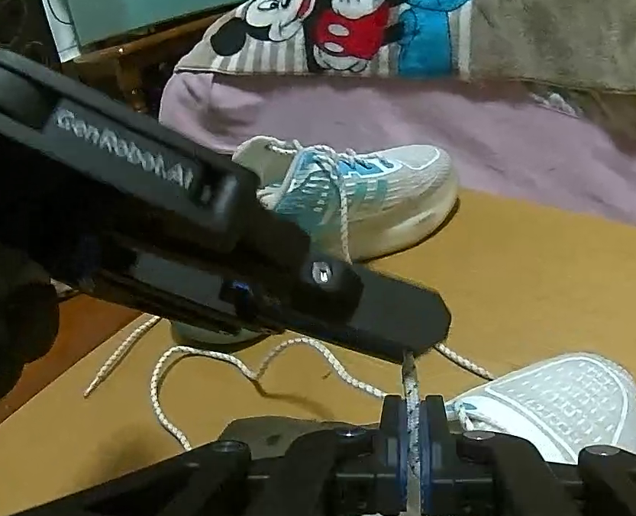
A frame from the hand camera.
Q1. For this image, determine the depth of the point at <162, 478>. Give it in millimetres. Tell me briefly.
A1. Maybe 80mm.

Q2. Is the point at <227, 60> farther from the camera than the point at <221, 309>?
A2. Yes

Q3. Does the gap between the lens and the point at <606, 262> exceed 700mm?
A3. No

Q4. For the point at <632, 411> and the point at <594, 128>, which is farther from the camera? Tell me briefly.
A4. The point at <594, 128> is farther.

